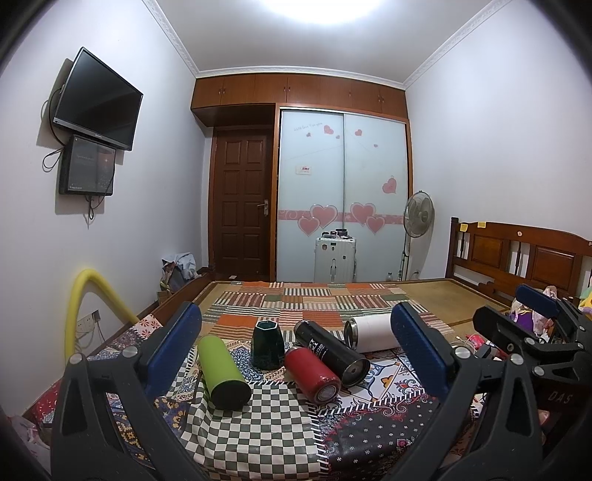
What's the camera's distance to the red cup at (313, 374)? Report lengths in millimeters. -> 312 mm
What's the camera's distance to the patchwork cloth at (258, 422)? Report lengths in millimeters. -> 254 mm
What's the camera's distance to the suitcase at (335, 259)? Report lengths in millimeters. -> 2040 mm
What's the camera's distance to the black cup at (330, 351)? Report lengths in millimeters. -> 382 mm
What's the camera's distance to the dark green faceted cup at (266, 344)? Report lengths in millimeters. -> 403 mm
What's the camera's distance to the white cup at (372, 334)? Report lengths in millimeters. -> 429 mm
